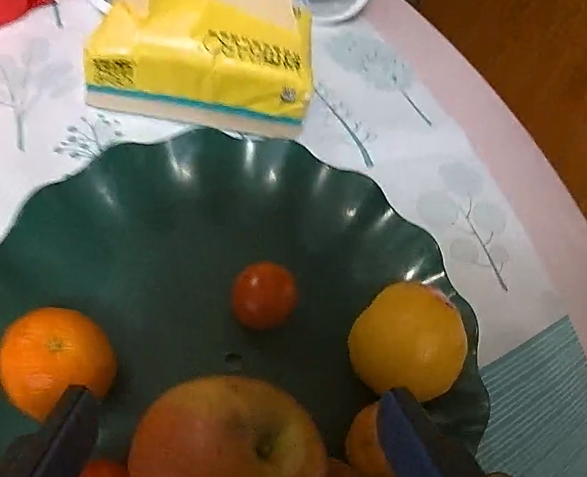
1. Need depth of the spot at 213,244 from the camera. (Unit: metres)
Approximately 0.214m.
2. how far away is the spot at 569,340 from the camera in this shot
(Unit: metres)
Approximately 0.266m.
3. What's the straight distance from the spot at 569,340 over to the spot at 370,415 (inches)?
Approximately 7.7in.
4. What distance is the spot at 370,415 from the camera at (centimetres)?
Approximately 16.6cm.
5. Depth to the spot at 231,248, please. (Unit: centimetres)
Approximately 21.6cm.
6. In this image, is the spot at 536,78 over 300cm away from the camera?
No.
